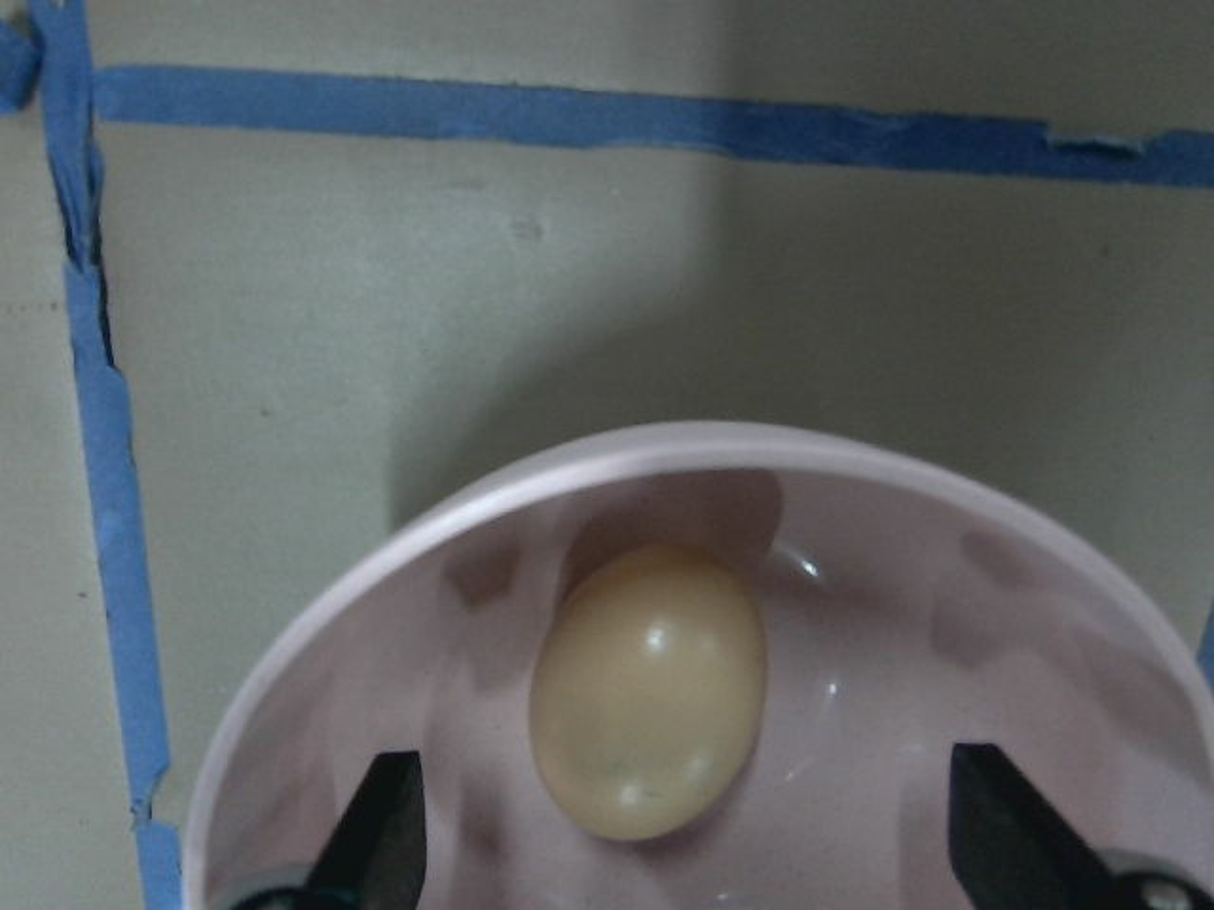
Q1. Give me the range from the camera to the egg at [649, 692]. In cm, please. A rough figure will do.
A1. ~16 cm

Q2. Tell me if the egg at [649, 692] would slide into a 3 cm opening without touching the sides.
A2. nope

